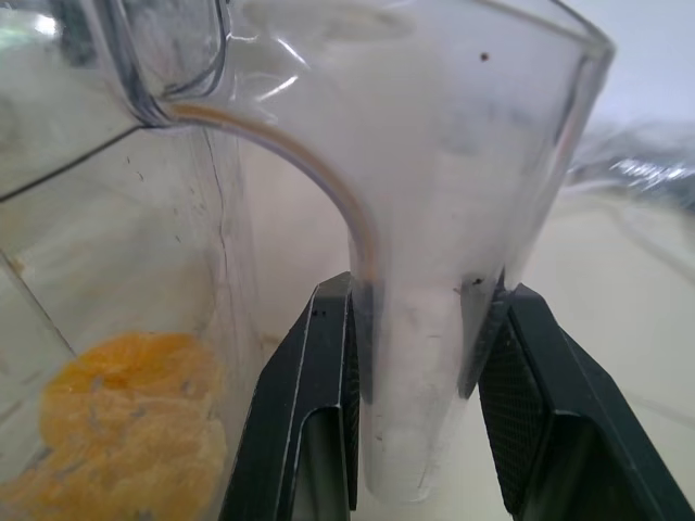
[INFO] the point at 390,365 depth (from camera): 8 centimetres
[INFO] the point at 538,490 camera distance: 6 centimetres
[INFO] 3D dist the point at 431,437 to the point at 350,309: 4 centimetres
[INFO] the point at 302,327 depth from viewpoint: 7 centimetres
[INFO] distance camera to the point at 433,426: 9 centimetres
